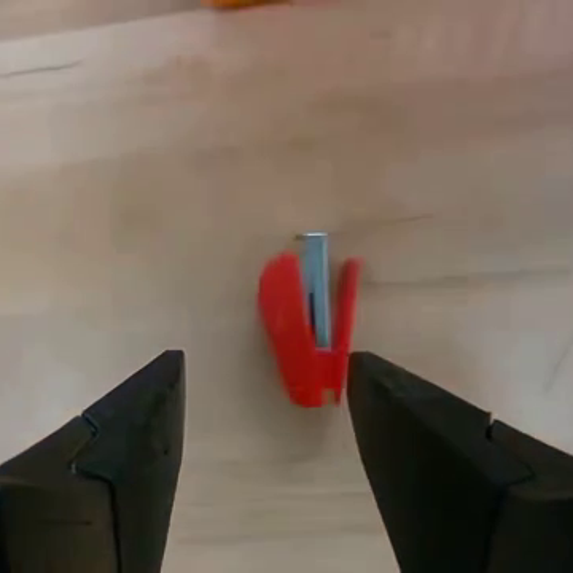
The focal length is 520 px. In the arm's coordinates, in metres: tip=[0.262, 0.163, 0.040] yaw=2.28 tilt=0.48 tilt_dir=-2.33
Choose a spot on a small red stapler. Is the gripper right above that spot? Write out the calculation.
Small red stapler: pixel (307, 322)
Going straight down, the gripper lands at: (260, 375)
Gap right in the picture ≈ 0.012 m
Gap up in the picture ≈ 0.014 m
Picture right, in the arm's axes = (cos(yaw), sin(yaw)) = (cos(2.28), sin(2.28)) = (-0.651, 0.759)
Picture up, in the arm's axes = (-sin(yaw), cos(yaw)) = (-0.759, -0.651)
Move = gap right · picture right + gap up · picture up = 0.012 · (-0.651, 0.759) + 0.014 · (-0.759, -0.651) = (-0.018, 0.000) m
New position = tip + move = (0.262, 0.163) + (-0.018, 0.000) = (0.244, 0.163) m
Distance to move = √((-0.018)² + 0.000²) = 0.018 m
Lined up (within 0.02 m)? 0.018 < 0.02, so yes
